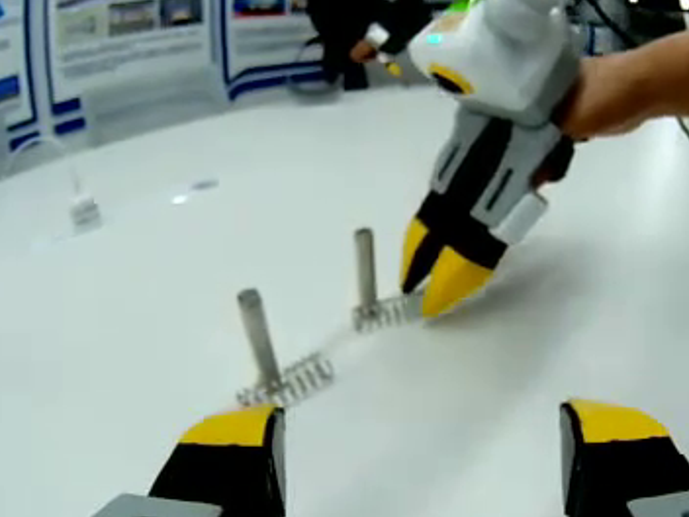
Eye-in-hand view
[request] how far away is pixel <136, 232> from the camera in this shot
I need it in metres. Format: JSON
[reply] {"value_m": 0.409}
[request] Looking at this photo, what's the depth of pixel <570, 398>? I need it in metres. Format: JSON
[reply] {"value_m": 0.185}
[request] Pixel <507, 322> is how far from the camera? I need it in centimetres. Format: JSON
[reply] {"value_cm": 24.7}
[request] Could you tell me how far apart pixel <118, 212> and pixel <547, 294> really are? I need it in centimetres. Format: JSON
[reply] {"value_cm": 47.6}
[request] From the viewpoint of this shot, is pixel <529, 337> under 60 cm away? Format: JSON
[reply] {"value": true}
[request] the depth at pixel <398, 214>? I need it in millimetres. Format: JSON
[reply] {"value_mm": 407}
